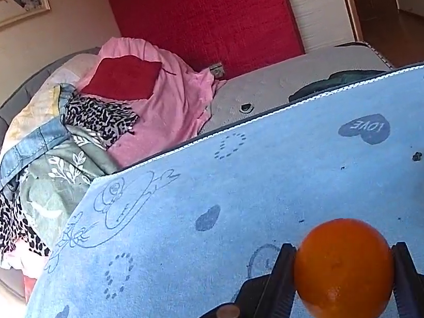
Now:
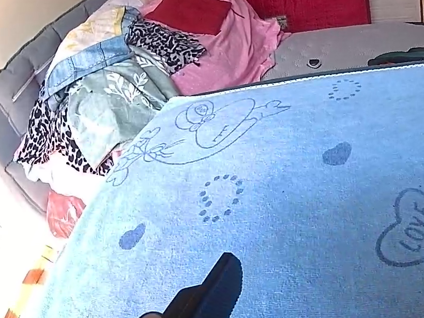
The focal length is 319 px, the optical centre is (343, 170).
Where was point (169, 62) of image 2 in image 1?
[104, 136]
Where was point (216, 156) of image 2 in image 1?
[118, 236]
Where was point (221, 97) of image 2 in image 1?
[132, 173]
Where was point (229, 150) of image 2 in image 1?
[127, 228]
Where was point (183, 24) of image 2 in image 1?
[117, 92]
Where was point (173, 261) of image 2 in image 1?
out of view
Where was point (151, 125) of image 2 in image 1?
[76, 210]
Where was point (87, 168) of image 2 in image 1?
[48, 252]
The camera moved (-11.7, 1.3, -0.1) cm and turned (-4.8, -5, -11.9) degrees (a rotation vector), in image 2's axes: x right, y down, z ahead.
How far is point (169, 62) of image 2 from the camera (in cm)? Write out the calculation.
Match in image 1: (104, 136)
Lens distortion: too large to triangulate
Estimated depth: about 99.8 cm
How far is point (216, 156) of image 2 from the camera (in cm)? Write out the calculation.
Match in image 1: (118, 236)
Lens distortion: too large to triangulate
Estimated depth: about 35.7 cm
